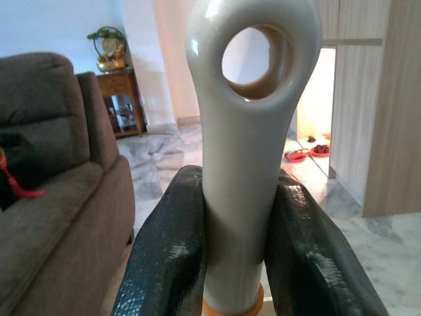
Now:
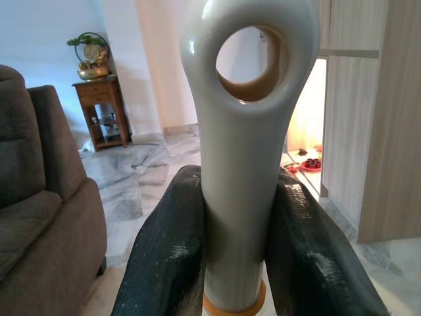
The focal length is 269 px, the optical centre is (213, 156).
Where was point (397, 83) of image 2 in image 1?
[400, 69]
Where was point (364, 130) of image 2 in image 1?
[369, 112]
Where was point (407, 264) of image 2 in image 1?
[407, 233]
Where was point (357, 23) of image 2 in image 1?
[364, 15]
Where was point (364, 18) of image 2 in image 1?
[370, 10]
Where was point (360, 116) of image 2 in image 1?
[366, 100]
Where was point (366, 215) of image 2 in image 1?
[371, 191]
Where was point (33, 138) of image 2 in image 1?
[81, 116]
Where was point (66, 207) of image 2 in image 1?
[107, 177]
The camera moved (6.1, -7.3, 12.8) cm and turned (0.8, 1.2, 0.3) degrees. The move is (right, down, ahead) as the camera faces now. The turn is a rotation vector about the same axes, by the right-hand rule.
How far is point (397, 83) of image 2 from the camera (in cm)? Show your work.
In image 1: (400, 69)
Lens distortion: small
With the camera's turn undone = (400, 69) rotated by (-0.8, -1.2, -0.3) degrees = (391, 73)
Shift in y = 73 - 83 = -10 px
Pixels from centre = 73 - 156 = -83 px
Depth = (focal length * move down - pixels from centre * move ahead) / shift = (269 * (-7.3) - (-83) * 12.8) / (-10) = (-1963.7 - (-1062.4)) / (-10) = -901.3 / (-10) = 90.1 cm
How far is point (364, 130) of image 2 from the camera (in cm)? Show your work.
In image 1: (369, 112)
Lens distortion: small
With the camera's turn undone = (369, 112) rotated by (-0.8, -1.2, -0.3) degrees = (361, 116)
Shift in y = 116 - 130 = -14 px
Pixels from centre = 116 - 156 = -40 px
Depth = (focal length * move down - pixels from centre * move ahead) / shift = (269 * (-7.3) - (-40) * 12.8) / (-14) = (-1963.7 - (-512)) / (-14) = -1451.7 / (-14) = 103.7 cm
